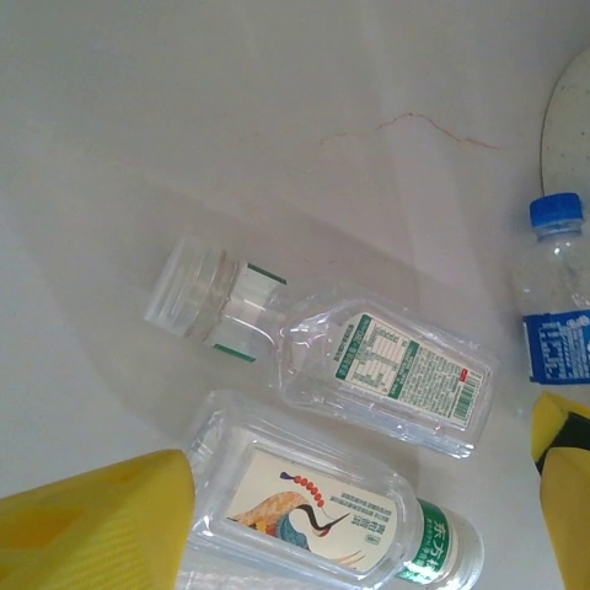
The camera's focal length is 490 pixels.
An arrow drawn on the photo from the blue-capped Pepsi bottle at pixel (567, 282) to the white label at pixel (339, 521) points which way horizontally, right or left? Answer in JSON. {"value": "left"}
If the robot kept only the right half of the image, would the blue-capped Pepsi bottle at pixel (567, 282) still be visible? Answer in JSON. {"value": "yes"}
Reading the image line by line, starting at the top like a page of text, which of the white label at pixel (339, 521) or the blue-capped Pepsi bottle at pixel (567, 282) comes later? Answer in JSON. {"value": "the white label"}
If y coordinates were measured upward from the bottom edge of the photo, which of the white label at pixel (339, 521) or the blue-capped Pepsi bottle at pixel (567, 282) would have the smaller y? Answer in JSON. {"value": "the white label"}
